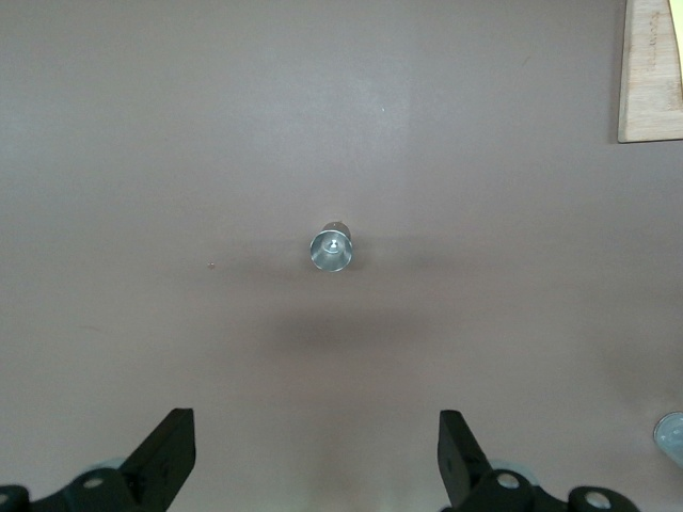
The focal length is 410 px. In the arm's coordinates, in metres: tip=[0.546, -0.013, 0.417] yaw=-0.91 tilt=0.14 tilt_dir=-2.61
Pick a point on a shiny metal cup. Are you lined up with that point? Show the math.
Shiny metal cup: pixel (331, 245)
Going straight down, the gripper lands at: (341, 252)
Gap right in the picture ≈ -0.011 m
Gap up in the picture ≈ 0.006 m
Picture right, in the arm's axes = (cos(yaw), sin(yaw)) = (cos(-0.91), sin(-0.91)) = (0.614, -0.790)
Picture up, in the arm's axes = (-sin(yaw), cos(yaw)) = (0.790, 0.614)
Move = gap right * picture right + gap up * picture up = -0.011 * (0.614, -0.790) + 0.006 * (0.790, 0.614) = (-0.002, 0.012) m
Goal = tip + move = (0.546, -0.013) + (-0.002, 0.012) = (0.544, -0.001) m
Distance to move = sqrt((-0.002)^2 + 0.012^2) = 0.012 m
Lined up (within 0.02 m)? 0.012 < 0.02, so yes
